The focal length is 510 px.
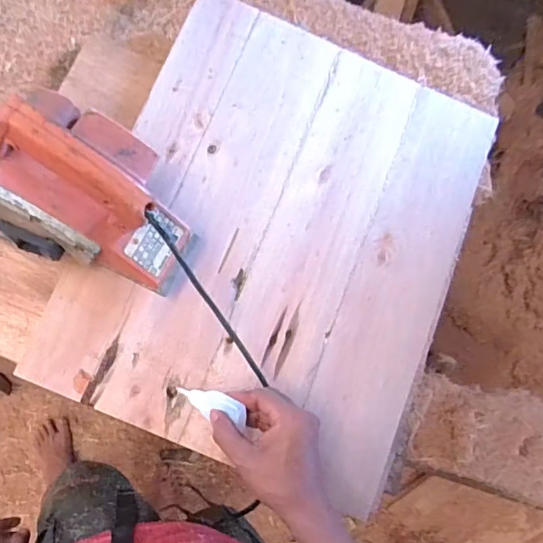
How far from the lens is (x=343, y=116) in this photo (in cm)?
68.3

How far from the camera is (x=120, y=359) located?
0.506m

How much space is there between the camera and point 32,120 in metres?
0.407

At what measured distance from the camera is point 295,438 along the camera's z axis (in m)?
0.433

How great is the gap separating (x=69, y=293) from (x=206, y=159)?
0.223 meters

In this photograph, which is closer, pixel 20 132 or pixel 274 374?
pixel 20 132

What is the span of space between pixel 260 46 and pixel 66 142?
34.8 centimetres

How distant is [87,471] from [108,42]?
652 millimetres

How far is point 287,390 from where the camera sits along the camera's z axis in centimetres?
54.8

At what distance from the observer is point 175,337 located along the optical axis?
53.0 cm

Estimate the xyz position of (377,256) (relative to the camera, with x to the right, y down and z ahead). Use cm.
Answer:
(11.8, -1.1, 63.2)

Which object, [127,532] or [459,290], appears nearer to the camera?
[127,532]

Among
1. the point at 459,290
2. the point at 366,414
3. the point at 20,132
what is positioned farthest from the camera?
the point at 459,290

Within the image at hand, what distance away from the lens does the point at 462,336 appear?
134.9cm

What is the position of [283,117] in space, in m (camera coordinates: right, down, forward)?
(0.007, -0.177, 0.661)

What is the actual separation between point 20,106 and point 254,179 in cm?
28.0

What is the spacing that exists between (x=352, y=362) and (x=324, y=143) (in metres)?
0.266

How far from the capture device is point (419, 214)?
66.1cm

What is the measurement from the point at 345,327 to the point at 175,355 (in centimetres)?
19.6

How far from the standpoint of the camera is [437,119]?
0.721 m

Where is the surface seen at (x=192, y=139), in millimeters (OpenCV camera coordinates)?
(-97, -148, 617)

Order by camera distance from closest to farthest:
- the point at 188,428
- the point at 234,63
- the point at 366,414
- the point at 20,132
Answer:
the point at 20,132 < the point at 188,428 < the point at 366,414 < the point at 234,63

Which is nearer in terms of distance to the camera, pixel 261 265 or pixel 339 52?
pixel 261 265
